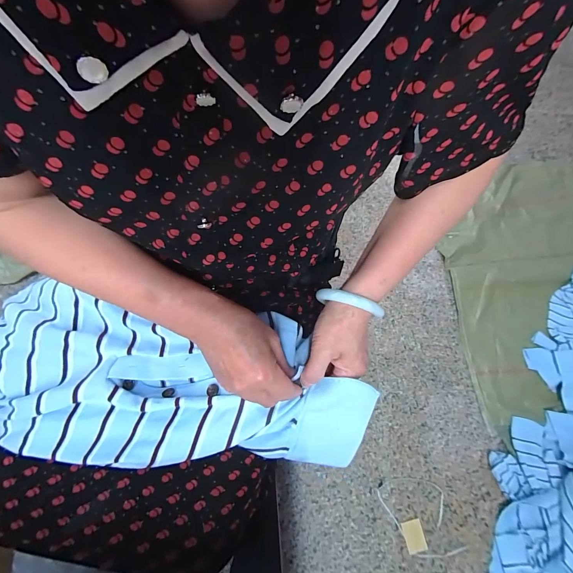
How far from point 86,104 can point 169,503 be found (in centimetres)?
36.6

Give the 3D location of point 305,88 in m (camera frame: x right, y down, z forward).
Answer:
(0.010, -0.101, 0.154)

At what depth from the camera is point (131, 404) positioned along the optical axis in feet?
1.01

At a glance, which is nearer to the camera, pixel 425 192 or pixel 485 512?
pixel 425 192

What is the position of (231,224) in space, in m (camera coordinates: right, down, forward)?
(-0.043, -0.049, 0.234)

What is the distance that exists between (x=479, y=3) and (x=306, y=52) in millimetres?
87

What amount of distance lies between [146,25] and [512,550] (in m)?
1.27

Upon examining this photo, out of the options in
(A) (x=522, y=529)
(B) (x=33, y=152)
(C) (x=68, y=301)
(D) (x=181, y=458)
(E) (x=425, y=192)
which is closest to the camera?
(B) (x=33, y=152)

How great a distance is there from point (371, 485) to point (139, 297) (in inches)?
36.01

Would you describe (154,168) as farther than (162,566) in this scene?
No

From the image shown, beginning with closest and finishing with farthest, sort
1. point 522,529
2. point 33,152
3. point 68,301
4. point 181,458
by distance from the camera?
point 33,152, point 181,458, point 68,301, point 522,529

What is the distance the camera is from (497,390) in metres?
0.96

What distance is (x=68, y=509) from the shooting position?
1.038 feet

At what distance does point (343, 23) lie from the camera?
13.4cm

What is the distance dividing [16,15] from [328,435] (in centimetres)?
36.3

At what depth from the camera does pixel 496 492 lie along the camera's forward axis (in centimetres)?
86.9

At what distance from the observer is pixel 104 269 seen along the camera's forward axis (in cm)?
24.7

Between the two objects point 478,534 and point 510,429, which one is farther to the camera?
point 510,429

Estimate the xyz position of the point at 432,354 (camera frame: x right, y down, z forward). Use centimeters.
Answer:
(49.2, 22.9, 101.3)

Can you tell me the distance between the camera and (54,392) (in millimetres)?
307

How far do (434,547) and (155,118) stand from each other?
3.751 feet

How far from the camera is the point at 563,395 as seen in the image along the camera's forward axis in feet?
3.07

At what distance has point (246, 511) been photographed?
13.34 inches
